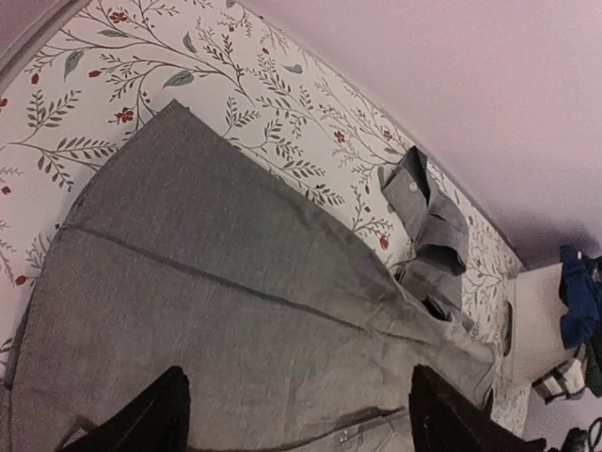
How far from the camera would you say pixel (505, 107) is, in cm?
~35.2 cm
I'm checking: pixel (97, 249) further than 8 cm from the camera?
yep
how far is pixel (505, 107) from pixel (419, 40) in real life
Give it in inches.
~6.1 in
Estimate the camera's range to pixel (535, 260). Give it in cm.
~69.3 cm
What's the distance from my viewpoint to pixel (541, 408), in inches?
~23.3 in
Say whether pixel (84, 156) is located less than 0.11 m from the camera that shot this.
nope
